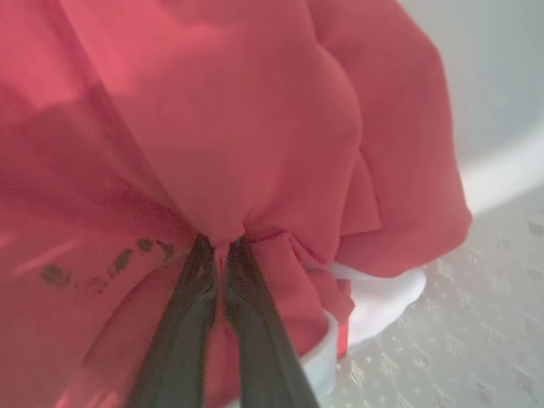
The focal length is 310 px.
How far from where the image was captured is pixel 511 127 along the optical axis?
14.6 centimetres

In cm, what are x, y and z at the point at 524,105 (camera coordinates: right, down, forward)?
(10.5, -4.1, 13.9)

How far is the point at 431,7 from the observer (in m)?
0.128

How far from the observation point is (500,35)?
126mm

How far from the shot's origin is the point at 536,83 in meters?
0.132

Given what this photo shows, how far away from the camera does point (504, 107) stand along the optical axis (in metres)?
0.141

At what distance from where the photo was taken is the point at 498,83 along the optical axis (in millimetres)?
136

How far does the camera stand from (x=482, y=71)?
135mm

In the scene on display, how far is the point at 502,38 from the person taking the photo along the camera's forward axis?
127 millimetres

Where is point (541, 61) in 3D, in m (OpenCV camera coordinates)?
(0.103, -0.054, 0.126)

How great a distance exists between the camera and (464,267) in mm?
188
